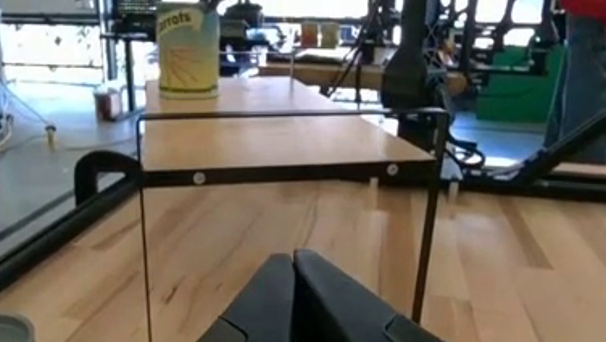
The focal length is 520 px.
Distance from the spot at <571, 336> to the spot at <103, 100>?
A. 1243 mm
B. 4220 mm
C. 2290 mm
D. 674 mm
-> B.
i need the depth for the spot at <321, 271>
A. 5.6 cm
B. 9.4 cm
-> B.
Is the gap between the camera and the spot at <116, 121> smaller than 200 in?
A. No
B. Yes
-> B.
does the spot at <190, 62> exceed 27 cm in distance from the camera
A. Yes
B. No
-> A.
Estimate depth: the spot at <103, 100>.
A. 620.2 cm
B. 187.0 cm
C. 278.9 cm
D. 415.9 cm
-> D.
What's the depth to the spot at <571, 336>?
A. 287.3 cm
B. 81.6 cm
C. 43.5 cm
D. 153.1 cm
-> C.
